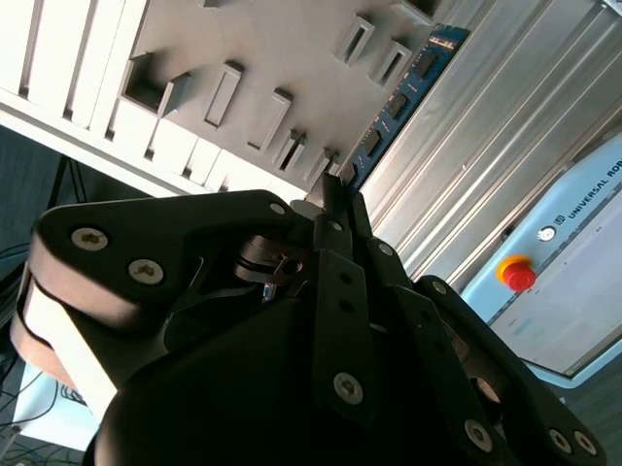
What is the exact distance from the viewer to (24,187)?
4.204 ft

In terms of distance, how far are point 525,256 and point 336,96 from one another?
25.0cm

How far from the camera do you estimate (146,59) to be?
31.9cm

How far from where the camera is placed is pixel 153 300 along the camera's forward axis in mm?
70

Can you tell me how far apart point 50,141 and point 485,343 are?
417 mm

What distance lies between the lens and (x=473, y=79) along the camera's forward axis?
0.338 meters

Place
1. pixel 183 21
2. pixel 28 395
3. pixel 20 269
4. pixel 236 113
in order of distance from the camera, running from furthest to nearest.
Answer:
pixel 28 395 > pixel 20 269 > pixel 236 113 > pixel 183 21

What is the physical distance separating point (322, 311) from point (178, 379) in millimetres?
33

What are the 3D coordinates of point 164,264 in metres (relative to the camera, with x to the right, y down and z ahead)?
(-0.030, 0.007, 0.078)

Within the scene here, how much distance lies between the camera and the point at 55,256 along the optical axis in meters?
0.069

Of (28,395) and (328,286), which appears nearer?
(328,286)

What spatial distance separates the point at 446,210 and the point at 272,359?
36.8 centimetres

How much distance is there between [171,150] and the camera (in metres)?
0.376

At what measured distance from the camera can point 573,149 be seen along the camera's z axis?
14.58 inches

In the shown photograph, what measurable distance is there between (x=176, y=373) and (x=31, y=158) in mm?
1494

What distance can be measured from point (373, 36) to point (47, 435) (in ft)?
7.301

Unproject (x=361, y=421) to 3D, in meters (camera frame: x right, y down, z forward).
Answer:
(0.008, 0.031, 0.062)

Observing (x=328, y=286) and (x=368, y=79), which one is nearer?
(x=328, y=286)

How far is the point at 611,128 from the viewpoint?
0.358m

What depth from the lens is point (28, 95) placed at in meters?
0.352

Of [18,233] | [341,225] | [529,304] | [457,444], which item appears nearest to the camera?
[457,444]

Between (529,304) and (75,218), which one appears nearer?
(75,218)

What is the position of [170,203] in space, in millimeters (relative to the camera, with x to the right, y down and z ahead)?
(-35, -7, 96)
